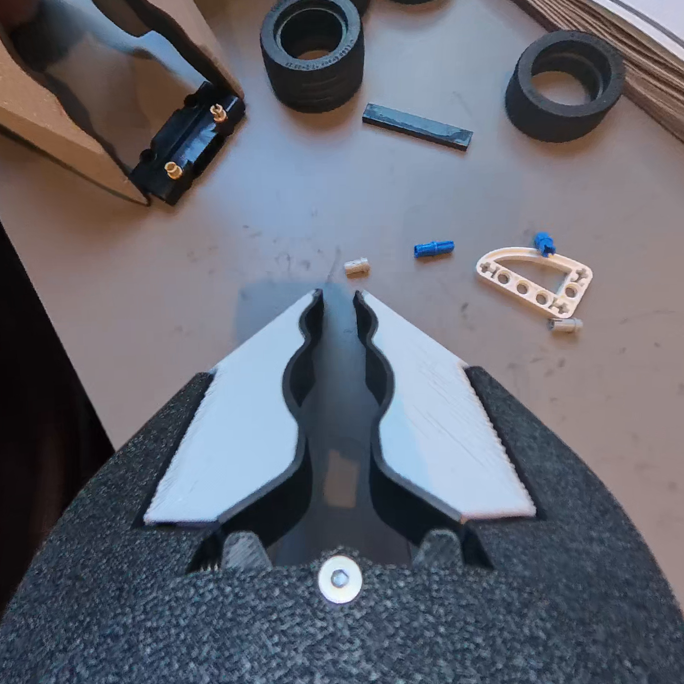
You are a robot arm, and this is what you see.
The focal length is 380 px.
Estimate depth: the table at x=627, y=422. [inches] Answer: approximately 5.4 inches
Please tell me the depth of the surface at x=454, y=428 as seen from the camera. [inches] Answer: approximately 3.2 inches
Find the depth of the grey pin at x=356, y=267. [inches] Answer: approximately 6.0 inches
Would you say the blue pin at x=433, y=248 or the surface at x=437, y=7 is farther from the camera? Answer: the surface at x=437, y=7
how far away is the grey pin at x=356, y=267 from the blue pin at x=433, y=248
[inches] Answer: approximately 1.2 inches
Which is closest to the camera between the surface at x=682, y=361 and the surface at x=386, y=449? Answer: the surface at x=386, y=449
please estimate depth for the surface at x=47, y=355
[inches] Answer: approximately 9.4 inches
